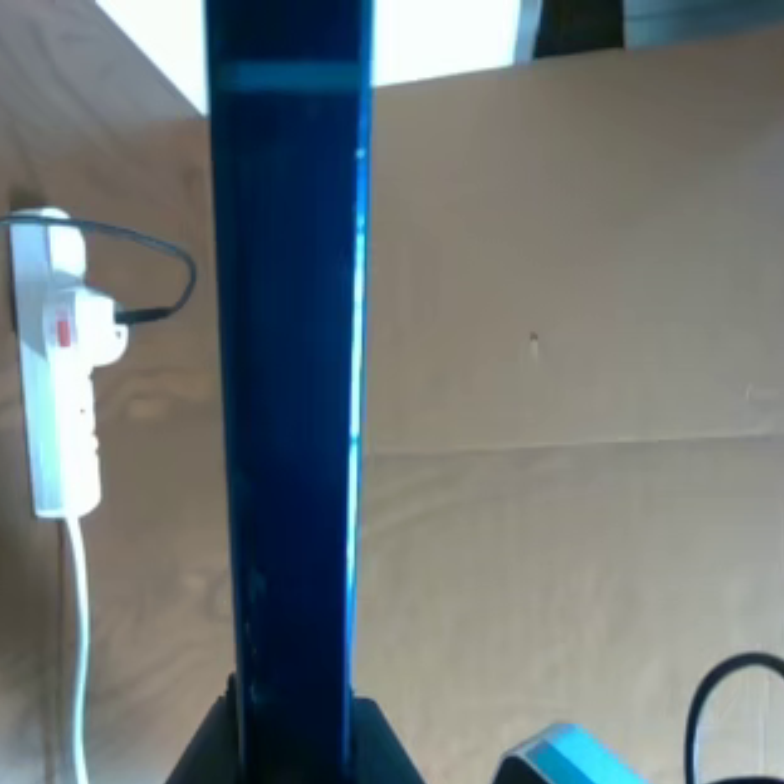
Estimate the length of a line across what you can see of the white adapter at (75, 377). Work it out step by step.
Actual size ≈ 19.5 cm
Opposite edges: (62, 227), (88, 510)
Size in pixels = √((88 − 62)² + (510 − 227)²) = 284 px
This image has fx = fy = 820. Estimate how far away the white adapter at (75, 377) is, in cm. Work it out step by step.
Depth = focal length × actual size / size in pixels = 820 × 19.5 / 284 = 56.3 cm
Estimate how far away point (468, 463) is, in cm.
91.7
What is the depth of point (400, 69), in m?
0.884
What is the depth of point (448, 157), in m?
0.895
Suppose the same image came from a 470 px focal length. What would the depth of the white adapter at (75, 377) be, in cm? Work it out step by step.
Depth = focal length × actual size / size in pixels = 470 × 19.5 / 284 = 32.3 cm
